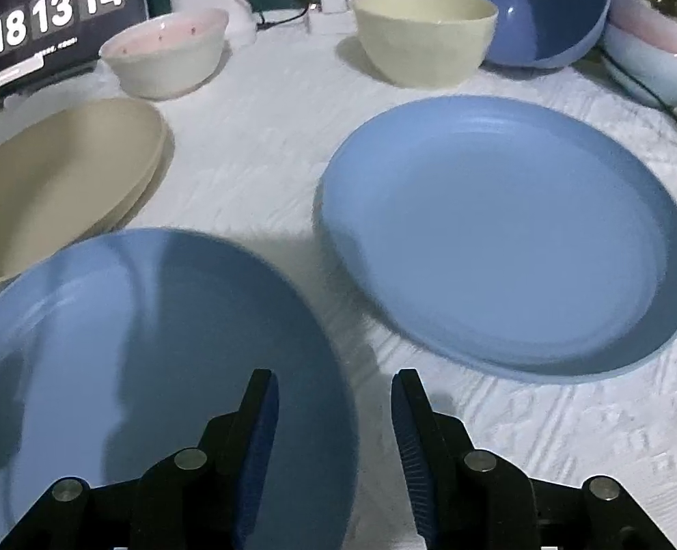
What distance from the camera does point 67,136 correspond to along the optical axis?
28.0cm

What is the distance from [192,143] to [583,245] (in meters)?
0.256

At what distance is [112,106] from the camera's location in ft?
0.922

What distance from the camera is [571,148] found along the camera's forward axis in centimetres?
22.9

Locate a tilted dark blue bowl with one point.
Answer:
(538, 1)

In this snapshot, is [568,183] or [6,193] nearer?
[568,183]

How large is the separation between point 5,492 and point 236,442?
0.137 m

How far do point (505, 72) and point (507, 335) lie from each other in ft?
0.915

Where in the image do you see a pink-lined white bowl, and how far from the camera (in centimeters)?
(164,52), 27.3 centimeters

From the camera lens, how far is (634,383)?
0.146m

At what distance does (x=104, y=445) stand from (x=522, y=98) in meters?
0.359

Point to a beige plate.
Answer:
(52,193)

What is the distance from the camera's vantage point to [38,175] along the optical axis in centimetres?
26.1

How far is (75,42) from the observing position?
372 mm

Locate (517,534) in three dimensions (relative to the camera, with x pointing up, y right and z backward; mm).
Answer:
(-43, 30, -55)

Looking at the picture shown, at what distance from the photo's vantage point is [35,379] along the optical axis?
6.02 inches

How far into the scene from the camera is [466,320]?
0.172 metres

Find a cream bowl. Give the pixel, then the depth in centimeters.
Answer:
(425, 34), 25.4 centimeters

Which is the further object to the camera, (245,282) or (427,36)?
(427,36)

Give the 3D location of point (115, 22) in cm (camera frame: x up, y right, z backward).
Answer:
(29.7, -26.2, -37.9)

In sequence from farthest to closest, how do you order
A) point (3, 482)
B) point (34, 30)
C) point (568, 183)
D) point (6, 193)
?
point (34, 30) → point (6, 193) → point (568, 183) → point (3, 482)
